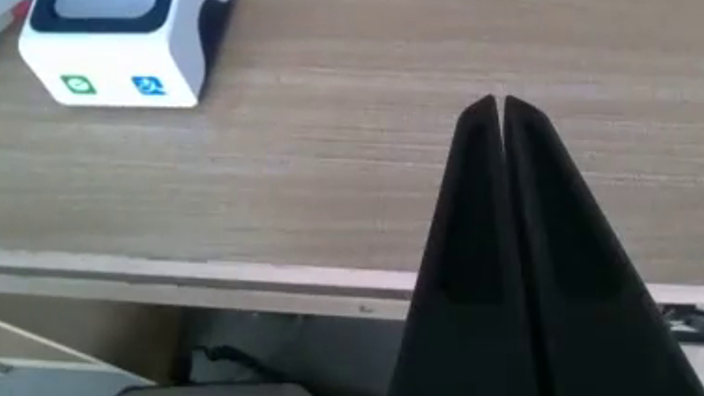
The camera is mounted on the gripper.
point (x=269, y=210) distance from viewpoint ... 36.8 centimetres
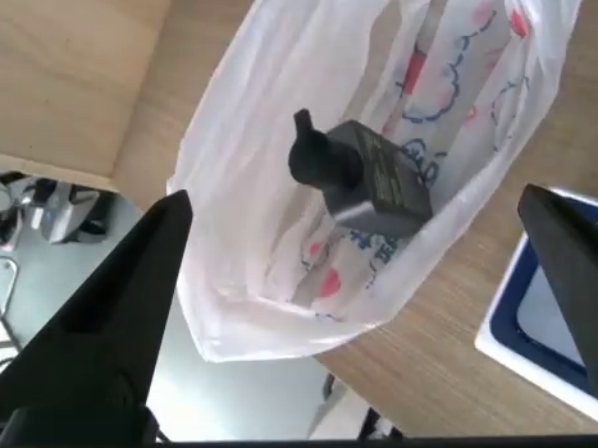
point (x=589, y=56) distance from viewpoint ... 27.2 centimetres
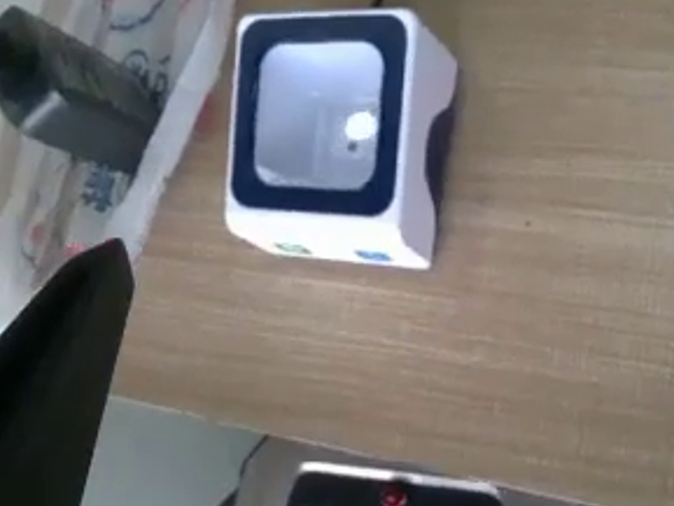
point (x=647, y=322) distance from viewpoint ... 34.5 centimetres
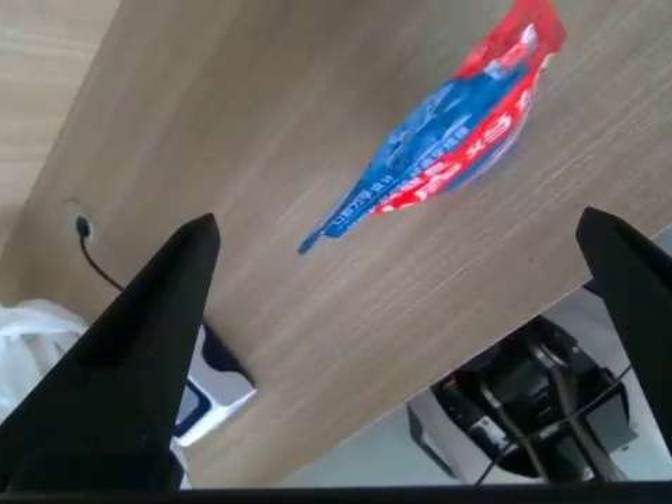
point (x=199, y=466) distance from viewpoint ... 56.7 centimetres
